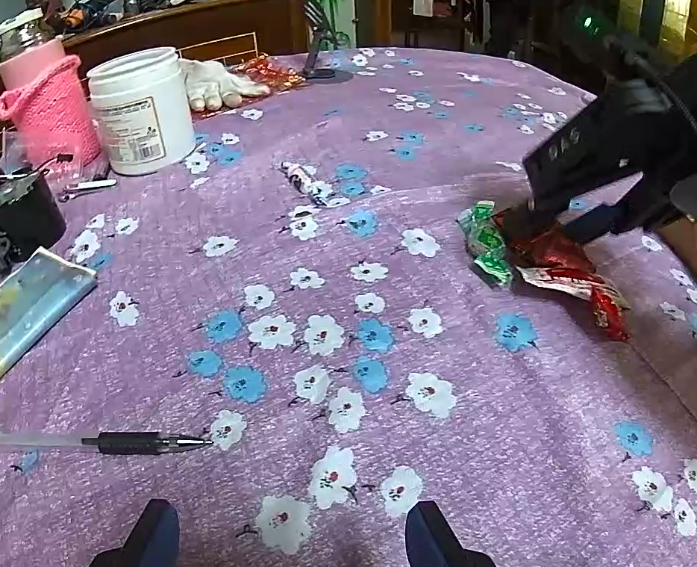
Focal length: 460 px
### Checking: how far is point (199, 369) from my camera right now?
~21.6 cm

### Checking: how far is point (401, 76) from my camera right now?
~61.4 cm

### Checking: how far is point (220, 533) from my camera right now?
~15.4 cm

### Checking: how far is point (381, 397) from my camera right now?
~20.7 cm

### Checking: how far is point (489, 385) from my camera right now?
~21.5 cm

